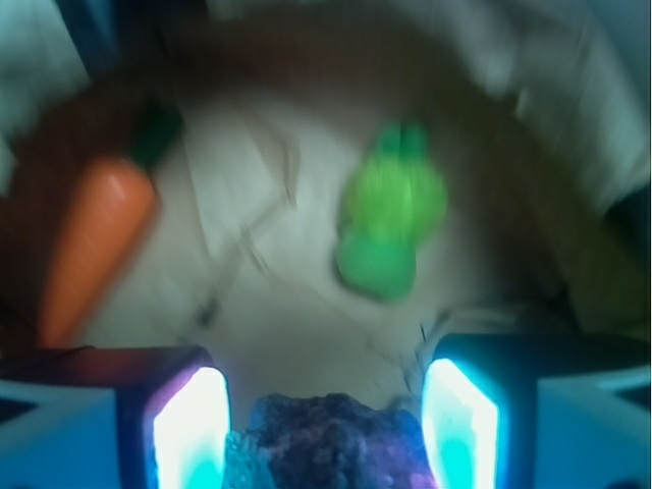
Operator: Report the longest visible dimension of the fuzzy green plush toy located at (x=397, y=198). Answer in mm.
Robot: ~72 mm.
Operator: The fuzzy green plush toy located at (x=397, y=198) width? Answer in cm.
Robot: ~4.1 cm.
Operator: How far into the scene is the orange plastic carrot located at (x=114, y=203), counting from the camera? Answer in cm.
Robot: ~14.2 cm.
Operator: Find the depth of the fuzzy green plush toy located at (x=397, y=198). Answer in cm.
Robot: ~13.3 cm.
